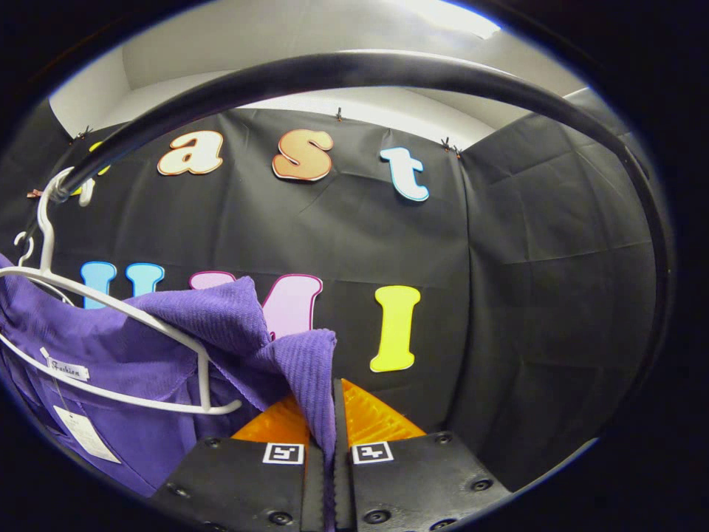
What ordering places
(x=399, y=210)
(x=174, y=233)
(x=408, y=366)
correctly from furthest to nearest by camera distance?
(x=399, y=210), (x=408, y=366), (x=174, y=233)

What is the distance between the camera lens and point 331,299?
614 mm

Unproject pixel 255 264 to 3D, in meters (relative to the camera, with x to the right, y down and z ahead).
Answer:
(-0.258, -0.004, 0.574)

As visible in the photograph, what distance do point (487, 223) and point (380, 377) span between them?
765 millimetres

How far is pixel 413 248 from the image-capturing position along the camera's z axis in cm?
76.4

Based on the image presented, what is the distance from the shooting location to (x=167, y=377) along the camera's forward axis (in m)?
0.119

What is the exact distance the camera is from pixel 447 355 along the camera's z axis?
70.9 centimetres

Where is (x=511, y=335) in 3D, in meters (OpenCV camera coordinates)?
(0.547, 0.260, 0.640)

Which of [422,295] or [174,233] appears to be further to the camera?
[422,295]

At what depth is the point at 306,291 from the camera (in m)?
0.594

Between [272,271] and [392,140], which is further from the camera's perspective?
[392,140]

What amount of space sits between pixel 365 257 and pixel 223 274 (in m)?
0.401

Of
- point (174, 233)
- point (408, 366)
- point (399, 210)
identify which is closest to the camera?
point (174, 233)

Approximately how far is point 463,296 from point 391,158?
2.146 ft

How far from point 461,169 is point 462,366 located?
1006 mm

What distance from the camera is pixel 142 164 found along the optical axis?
18.51 inches

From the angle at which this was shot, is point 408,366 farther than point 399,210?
No

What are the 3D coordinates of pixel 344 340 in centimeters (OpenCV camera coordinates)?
(-2.3, 22.2, 59.3)

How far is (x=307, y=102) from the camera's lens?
85.9 cm

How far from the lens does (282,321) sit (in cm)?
54.9

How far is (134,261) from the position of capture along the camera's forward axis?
0.439 metres

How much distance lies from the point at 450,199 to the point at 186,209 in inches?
38.15

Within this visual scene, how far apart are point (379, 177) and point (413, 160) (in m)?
0.237
